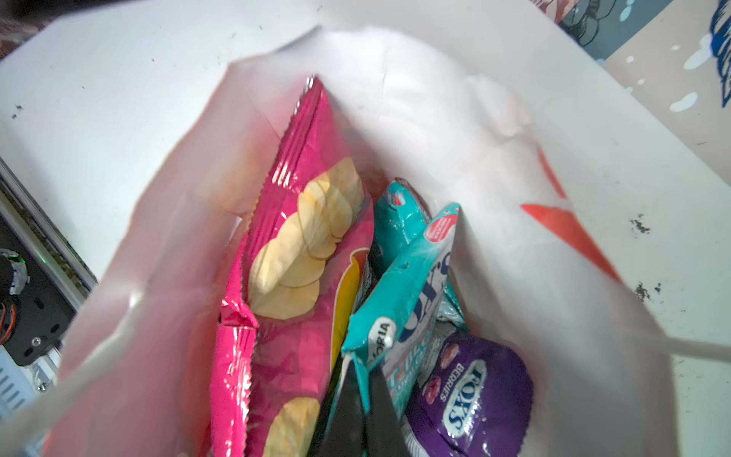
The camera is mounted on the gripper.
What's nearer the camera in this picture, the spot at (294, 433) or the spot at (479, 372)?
the spot at (294, 433)
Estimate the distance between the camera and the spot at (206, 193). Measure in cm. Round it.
10 cm
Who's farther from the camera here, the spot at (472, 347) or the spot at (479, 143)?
the spot at (472, 347)
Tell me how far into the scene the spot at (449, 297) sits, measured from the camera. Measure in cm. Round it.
19 cm
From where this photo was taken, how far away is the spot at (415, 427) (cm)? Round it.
17 cm
